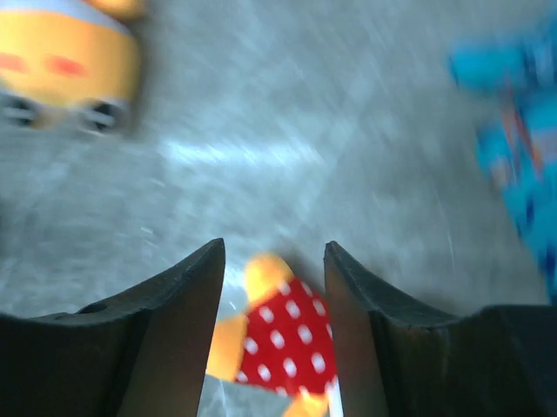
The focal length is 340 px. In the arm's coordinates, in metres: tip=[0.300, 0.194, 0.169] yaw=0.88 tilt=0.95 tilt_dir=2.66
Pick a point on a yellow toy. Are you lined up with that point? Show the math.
Yellow toy: pixel (70, 58)
Where the gripper would land, going straight down: (330, 235)
Offset right in the picture ≈ -0.194 m
Offset up in the picture ≈ 0.143 m
Picture right, in the arm's axes = (cos(yaw), sin(yaw)) = (cos(0.88), sin(0.88)) = (0.637, 0.771)
Picture up, in the arm's axes = (-sin(yaw), cos(yaw)) = (-0.771, 0.637)
Move = offset right × picture right + offset up × picture up = -0.194 × (0.637, 0.771) + 0.143 × (-0.771, 0.637) = (-0.234, -0.058) m
Target = tip + move = (0.300, 0.194) + (-0.234, -0.058) = (0.066, 0.136) m
Distance to move = √((-0.234)² + (-0.058)²) = 0.241 m
Lined up (within 0.02 m)? 0.241 ≥ 0.02, so no
